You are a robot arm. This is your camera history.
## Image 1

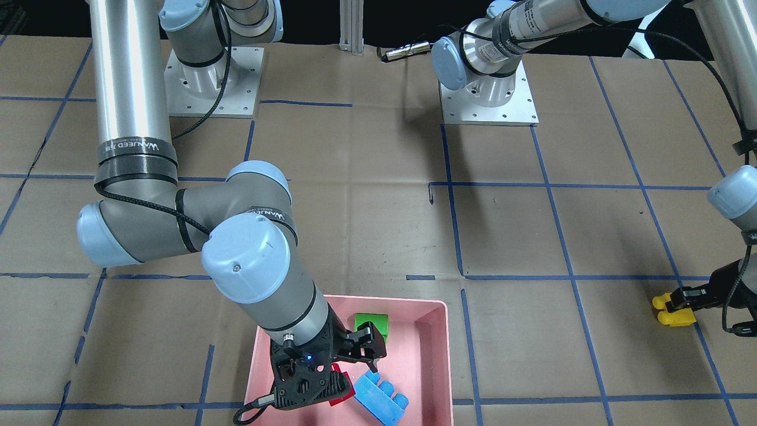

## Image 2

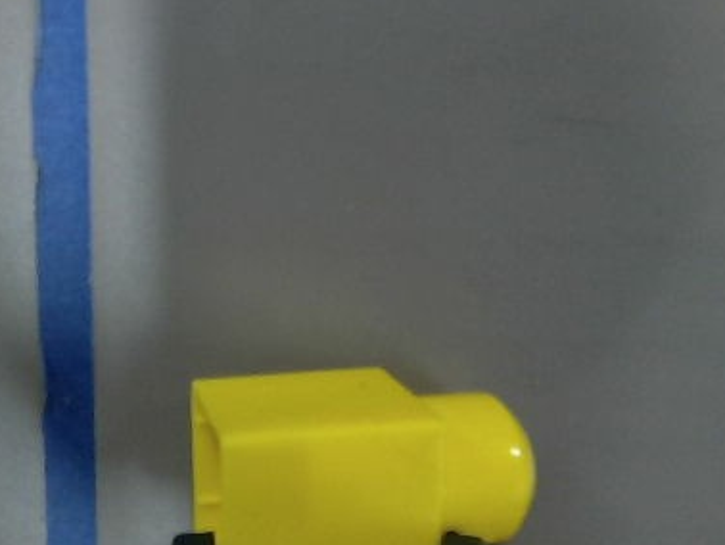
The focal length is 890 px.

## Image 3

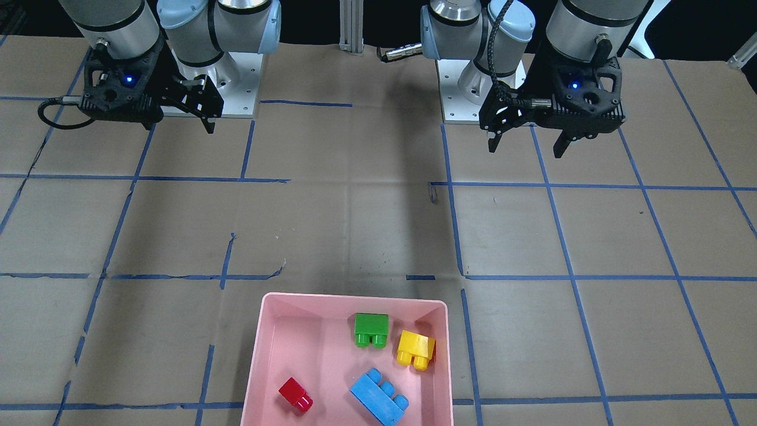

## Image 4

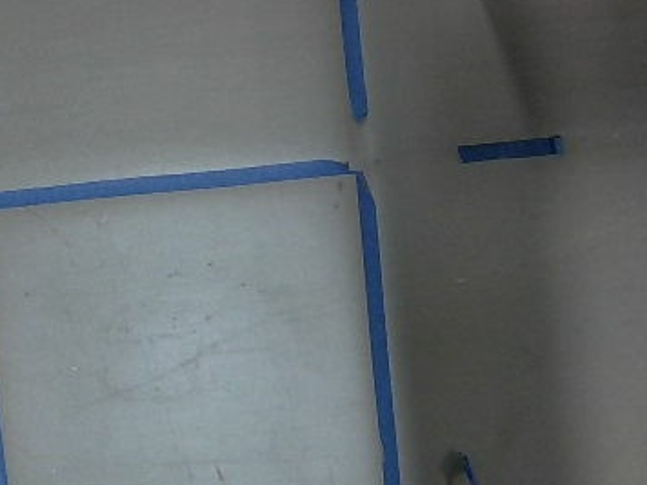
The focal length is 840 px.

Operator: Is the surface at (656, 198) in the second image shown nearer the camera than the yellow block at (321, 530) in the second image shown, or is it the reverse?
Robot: the yellow block at (321, 530) in the second image shown
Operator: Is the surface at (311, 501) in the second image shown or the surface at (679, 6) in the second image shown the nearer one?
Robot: the surface at (311, 501) in the second image shown
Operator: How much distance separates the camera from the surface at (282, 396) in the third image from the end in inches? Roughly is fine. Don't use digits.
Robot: six inches
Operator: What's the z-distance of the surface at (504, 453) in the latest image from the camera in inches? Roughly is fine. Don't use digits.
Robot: twenty inches
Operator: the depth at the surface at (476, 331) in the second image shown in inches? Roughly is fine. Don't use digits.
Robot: seven inches
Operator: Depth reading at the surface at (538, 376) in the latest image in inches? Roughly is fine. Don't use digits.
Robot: twenty inches
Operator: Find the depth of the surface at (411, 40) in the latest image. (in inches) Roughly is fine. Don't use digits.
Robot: nineteen inches
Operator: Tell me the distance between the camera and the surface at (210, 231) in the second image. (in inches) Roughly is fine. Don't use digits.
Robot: seven inches
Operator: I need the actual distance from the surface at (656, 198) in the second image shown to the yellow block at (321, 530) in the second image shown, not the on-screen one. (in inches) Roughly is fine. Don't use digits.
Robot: four inches
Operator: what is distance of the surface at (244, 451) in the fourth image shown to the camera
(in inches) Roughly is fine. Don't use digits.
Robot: twenty inches
